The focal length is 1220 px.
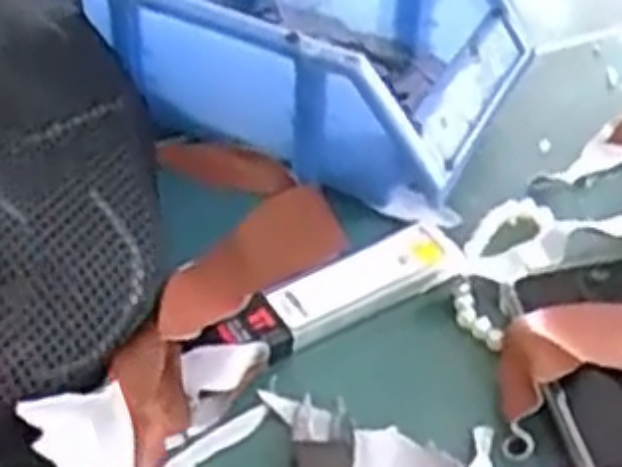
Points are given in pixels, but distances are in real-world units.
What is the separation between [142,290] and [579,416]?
16.1 centimetres

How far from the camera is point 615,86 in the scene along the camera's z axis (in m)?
0.59

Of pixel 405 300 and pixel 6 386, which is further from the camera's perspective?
pixel 405 300

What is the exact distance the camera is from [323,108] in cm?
48.4

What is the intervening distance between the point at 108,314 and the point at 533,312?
0.15 meters

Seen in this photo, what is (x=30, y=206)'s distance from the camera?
440mm

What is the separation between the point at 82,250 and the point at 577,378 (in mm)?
180

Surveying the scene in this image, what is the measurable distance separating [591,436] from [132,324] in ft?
0.54

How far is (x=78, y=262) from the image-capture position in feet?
1.40

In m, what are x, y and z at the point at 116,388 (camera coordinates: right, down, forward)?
(-0.065, 0.051, 0.409)

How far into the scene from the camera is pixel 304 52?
0.47 meters

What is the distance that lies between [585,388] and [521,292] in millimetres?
48

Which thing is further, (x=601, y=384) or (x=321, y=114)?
(x=321, y=114)

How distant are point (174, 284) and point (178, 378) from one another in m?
0.04

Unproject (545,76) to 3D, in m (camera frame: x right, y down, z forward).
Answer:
(0.109, -0.073, 0.561)

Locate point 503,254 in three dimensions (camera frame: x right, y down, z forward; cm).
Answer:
(7.7, 0.8, 48.9)

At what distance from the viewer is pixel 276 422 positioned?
435 mm

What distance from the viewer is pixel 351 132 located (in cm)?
49.3

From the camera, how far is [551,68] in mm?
567

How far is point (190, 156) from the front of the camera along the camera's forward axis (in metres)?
0.53

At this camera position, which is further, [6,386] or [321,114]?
[321,114]
